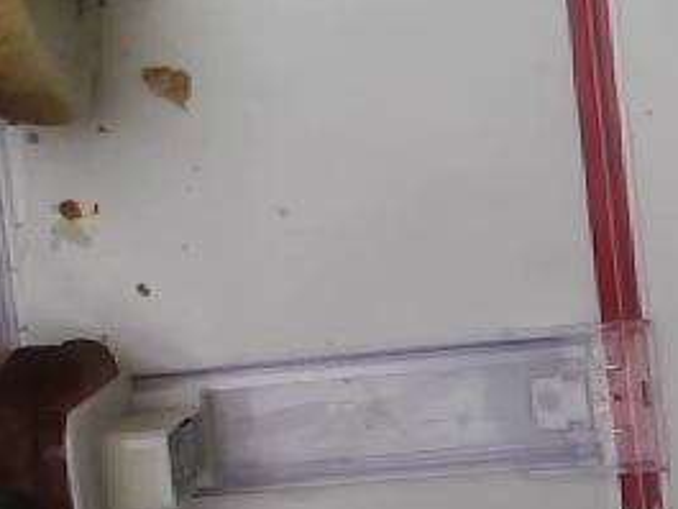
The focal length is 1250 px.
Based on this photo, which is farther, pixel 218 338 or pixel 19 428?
pixel 218 338

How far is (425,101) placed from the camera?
1.043 feet

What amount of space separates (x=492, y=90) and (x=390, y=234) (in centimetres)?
4.5

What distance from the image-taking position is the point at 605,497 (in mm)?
320

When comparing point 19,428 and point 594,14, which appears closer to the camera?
point 19,428

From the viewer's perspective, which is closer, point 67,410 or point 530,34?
point 67,410

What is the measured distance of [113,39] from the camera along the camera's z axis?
32.8cm

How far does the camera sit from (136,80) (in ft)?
1.08

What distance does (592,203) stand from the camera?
1.030 feet

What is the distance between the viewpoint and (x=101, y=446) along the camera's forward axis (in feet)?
0.95

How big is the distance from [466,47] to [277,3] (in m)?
0.05

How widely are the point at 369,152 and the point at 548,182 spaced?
4.6 centimetres

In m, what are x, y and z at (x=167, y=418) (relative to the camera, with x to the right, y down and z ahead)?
(-0.042, 0.040, 0.305)

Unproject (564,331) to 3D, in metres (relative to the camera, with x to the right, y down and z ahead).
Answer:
(0.057, 0.020, 0.317)

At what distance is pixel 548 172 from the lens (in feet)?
1.03

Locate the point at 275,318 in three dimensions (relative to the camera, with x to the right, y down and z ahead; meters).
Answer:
(-0.017, 0.017, 0.329)

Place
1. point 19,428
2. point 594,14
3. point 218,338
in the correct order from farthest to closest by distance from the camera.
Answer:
point 218,338 > point 594,14 > point 19,428

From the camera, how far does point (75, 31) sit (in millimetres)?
308

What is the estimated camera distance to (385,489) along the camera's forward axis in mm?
328

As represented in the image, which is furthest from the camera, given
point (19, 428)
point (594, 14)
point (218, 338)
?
point (218, 338)

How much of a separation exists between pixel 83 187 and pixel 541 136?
0.398ft

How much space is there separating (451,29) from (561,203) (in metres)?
0.05
